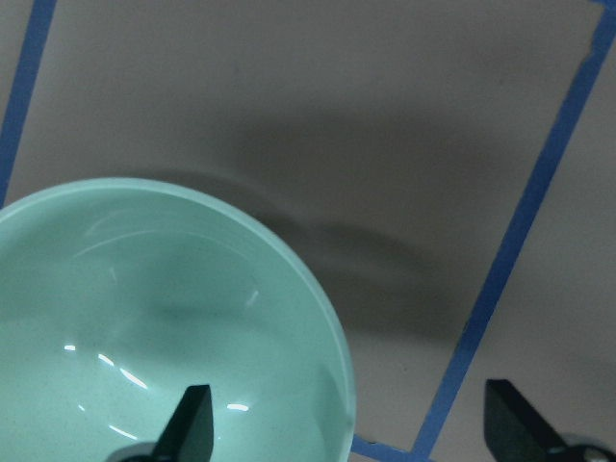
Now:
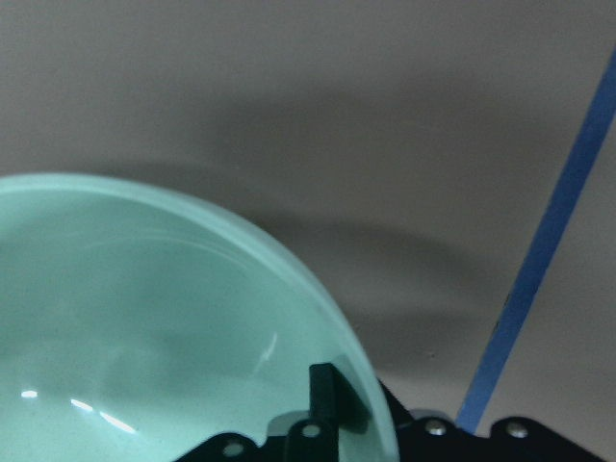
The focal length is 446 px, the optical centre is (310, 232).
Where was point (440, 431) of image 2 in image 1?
on the gripper
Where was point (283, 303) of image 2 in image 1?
[285, 323]
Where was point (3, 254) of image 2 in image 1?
[67, 278]
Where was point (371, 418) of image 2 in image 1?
on the gripper
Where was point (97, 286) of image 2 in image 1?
[137, 304]
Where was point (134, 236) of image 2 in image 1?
[169, 266]
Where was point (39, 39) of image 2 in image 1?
[100, 109]
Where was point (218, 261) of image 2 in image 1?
[234, 288]
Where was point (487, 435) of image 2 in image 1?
on the gripper
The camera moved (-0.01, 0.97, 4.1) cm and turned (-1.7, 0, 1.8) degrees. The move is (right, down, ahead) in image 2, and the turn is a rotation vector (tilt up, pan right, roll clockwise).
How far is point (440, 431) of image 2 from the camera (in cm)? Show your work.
In image 1: it moves with the camera, so can't triangulate
Depth ≈ 11.1 cm
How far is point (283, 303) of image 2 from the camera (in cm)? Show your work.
In image 1: (285, 323)
Lens distortion: small
With the camera's turn undone = (285, 323) rotated by (1.7, 0, -1.8) degrees = (288, 310)
Parallax in y = 310 − 303 = 7 px, too small to triangulate
Depth ≈ 15.7 cm
